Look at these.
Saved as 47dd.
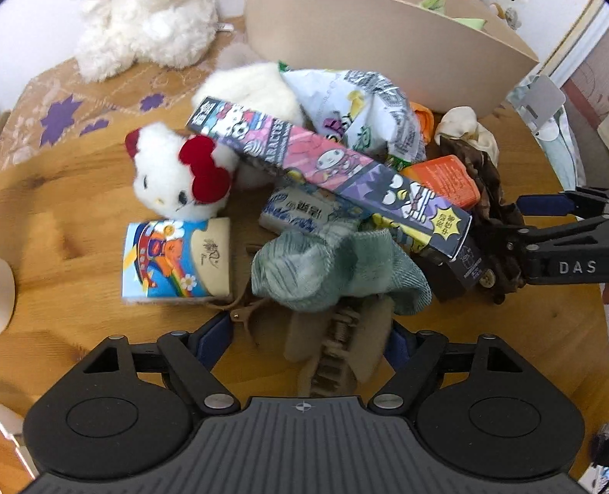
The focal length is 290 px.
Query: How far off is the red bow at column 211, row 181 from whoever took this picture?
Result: 14.2 centimeters
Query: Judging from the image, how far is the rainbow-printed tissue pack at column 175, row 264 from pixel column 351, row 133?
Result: 12.6 centimeters
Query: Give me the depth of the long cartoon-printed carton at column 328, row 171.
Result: 12.8 centimeters
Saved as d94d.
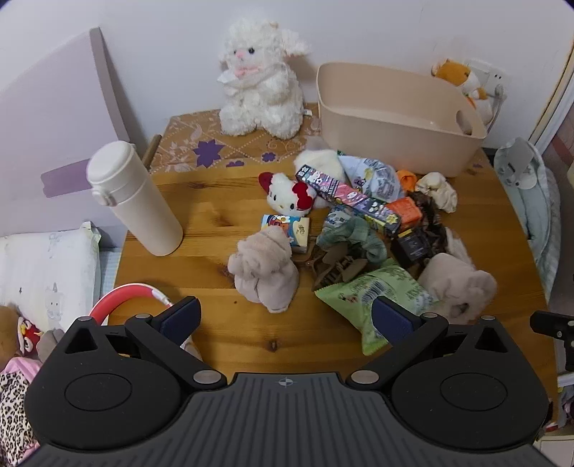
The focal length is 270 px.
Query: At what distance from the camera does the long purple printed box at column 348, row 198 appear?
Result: 33.1 centimeters
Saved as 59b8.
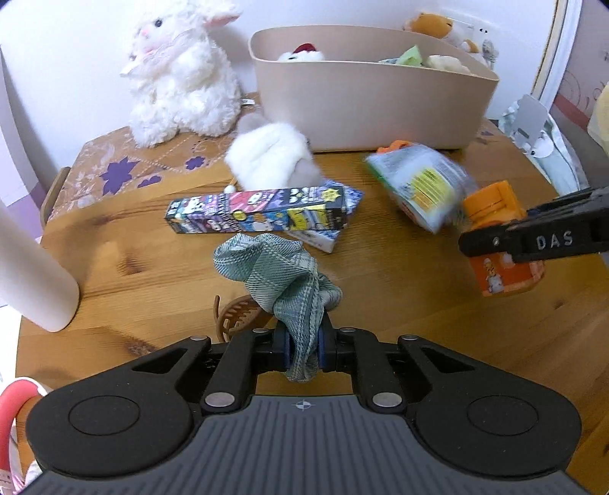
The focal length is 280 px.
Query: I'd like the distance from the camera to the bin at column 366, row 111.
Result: 25.3 centimeters
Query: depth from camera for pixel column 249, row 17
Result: 31.6 centimeters
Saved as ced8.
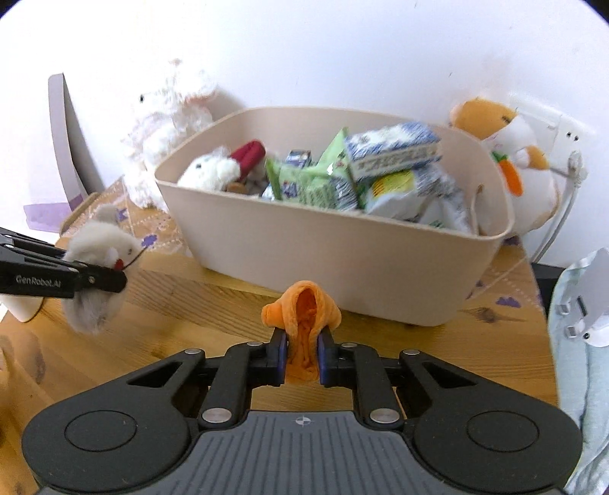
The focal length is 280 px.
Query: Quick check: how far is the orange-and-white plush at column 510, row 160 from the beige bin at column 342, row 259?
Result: 22.2 centimeters
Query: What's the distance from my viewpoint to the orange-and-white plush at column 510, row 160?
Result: 22.8 centimeters
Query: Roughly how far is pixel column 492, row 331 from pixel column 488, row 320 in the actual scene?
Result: 1.1 centimeters
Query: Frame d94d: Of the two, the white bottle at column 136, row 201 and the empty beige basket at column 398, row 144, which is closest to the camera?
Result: The white bottle
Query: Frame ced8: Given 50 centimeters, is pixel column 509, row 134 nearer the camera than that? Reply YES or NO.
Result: YES
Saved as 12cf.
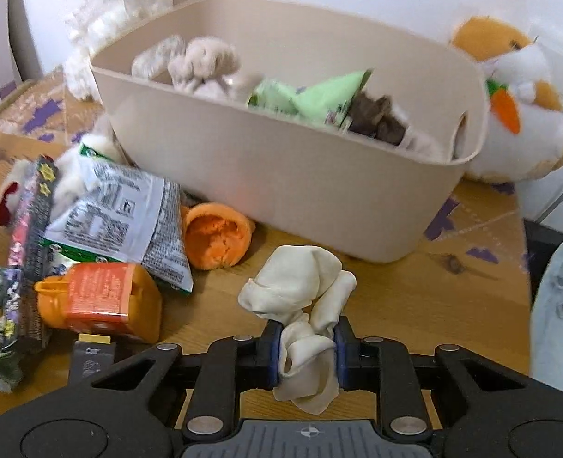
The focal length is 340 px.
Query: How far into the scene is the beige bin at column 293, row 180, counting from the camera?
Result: 20.1 centimeters
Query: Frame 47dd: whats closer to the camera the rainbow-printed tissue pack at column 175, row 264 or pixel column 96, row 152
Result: The rainbow-printed tissue pack at column 175, row 264
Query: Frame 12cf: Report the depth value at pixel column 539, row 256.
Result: 32.0 centimeters
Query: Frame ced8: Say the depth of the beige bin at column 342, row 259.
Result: 19.1 centimeters
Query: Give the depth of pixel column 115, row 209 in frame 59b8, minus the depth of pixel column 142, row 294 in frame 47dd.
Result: 14.0 centimeters
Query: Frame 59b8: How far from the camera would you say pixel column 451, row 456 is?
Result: 3.9 centimeters
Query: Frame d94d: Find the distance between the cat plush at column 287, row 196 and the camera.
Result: 36.3 centimeters
